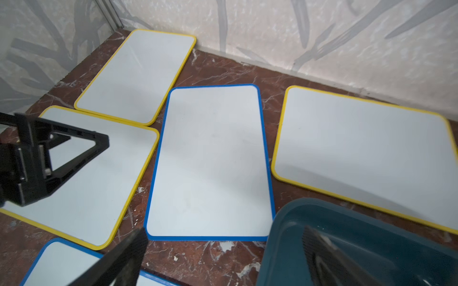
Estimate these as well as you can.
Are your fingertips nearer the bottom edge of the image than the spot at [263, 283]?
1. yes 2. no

2

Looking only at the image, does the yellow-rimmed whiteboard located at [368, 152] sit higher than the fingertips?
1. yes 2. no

1

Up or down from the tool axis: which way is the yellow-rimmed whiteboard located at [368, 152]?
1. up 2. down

2

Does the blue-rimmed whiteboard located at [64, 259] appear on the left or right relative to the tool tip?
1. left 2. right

1

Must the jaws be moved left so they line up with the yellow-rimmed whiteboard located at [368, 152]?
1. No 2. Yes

1

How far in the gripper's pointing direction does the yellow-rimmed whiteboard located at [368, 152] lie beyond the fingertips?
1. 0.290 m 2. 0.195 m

2

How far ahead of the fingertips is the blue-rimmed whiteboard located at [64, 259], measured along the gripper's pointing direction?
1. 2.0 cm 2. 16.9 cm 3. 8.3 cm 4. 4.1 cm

3

